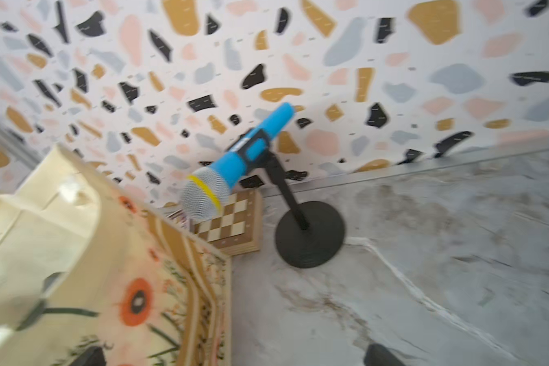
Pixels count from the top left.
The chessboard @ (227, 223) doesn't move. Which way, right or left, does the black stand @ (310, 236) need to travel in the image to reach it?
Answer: Left
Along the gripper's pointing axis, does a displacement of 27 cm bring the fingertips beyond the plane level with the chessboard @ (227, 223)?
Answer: No
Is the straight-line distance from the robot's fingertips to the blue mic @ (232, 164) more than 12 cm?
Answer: Yes
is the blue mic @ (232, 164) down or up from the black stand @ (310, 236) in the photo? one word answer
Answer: Up
